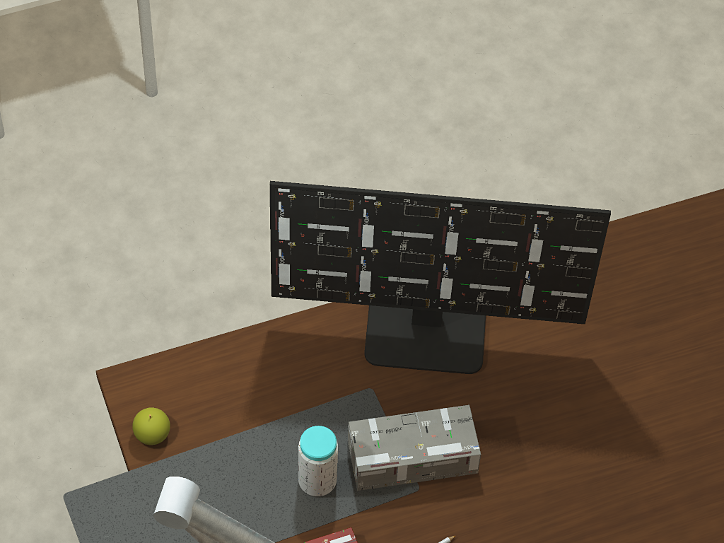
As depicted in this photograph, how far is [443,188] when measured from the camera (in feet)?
15.61

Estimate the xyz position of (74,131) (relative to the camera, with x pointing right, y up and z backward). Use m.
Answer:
(-0.685, 0.334, -4.818)

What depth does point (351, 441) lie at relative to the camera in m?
3.58

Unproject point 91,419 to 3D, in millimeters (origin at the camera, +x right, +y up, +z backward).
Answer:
(-588, -322, -4397)

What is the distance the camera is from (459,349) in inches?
147.62

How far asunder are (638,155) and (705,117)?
207 millimetres

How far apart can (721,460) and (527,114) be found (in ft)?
4.75

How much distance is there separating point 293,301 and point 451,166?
53.1 centimetres

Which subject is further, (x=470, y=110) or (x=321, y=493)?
(x=470, y=110)

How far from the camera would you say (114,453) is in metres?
4.35

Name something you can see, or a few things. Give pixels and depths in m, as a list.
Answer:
- box [413,447]: 3.562 m
- monitor [433,266]: 3.584 m

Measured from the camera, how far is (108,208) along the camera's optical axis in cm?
469.9

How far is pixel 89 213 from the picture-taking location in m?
4.69

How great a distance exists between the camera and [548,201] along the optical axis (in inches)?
186.90

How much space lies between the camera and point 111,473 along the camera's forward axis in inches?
170.37

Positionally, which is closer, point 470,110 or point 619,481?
point 619,481

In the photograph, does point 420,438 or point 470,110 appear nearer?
point 420,438

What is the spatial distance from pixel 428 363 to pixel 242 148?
1.24m
